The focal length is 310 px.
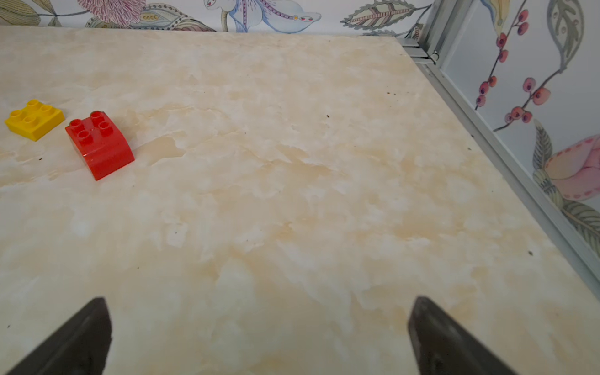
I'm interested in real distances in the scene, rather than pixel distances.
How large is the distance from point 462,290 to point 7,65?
0.464m

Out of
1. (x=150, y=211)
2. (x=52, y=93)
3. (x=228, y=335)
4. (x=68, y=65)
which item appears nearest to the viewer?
(x=228, y=335)

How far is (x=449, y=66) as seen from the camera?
18.99 inches

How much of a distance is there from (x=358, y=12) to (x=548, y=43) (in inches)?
8.75

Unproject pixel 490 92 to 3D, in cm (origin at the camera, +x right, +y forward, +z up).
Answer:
(24.2, 41.9, 11.7)

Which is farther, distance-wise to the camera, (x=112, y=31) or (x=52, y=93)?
(x=112, y=31)

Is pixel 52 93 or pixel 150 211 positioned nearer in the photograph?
pixel 150 211

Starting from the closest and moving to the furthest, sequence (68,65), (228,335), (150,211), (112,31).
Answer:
1. (228,335)
2. (150,211)
3. (68,65)
4. (112,31)

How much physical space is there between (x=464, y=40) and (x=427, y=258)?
35.9 centimetres

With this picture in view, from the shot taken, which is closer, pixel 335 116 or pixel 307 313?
pixel 307 313

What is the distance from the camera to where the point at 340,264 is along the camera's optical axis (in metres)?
0.217

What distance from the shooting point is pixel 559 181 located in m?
0.349

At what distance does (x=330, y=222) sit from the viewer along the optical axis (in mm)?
235

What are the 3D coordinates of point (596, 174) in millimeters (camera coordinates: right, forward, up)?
(262, 315, 14)

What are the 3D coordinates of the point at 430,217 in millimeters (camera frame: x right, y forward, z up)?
(97, 254, -19)

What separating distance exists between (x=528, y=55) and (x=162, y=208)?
1.357 ft

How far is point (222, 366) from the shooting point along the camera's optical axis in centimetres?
16.9

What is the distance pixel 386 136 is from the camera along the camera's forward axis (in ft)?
1.001

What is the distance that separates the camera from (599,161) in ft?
1.023

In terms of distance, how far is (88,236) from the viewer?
0.636ft

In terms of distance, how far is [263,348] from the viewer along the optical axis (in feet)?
0.583

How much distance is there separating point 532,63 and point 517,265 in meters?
0.239
